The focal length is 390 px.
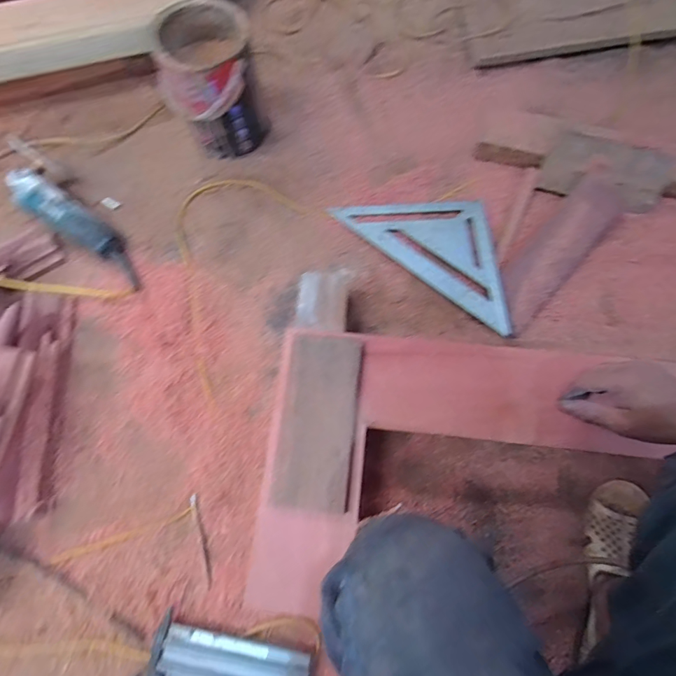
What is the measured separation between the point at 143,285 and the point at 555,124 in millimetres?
879

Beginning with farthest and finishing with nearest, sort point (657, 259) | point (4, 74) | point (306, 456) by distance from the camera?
point (4, 74) → point (657, 259) → point (306, 456)

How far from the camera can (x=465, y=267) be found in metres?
0.701

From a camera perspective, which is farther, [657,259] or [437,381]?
[657,259]

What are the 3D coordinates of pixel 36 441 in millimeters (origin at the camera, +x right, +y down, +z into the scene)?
(-475, 162, 621)

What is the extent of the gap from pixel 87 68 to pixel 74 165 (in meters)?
0.261

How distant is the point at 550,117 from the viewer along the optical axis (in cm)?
83.1

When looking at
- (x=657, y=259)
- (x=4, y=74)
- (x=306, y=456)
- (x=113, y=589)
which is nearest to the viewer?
(x=306, y=456)

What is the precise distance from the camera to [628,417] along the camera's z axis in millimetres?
411

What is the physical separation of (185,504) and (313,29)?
42.82 inches

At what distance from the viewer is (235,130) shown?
0.786m

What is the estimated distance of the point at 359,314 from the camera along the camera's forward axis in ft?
2.330

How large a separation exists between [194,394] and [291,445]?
0.777 feet

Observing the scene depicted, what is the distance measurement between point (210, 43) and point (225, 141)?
0.179 metres

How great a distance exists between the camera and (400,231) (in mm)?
749

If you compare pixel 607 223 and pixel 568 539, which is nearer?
pixel 568 539

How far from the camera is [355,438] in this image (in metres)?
0.546

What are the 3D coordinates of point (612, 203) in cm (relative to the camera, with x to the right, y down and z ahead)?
(51.8, -25.4, 74.4)

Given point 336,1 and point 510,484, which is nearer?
point 510,484

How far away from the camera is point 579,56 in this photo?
2.911 ft

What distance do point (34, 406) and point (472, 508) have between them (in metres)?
0.707

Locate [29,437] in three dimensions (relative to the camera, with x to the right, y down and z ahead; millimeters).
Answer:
(-479, 155, 612)

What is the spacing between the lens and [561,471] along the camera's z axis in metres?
0.617
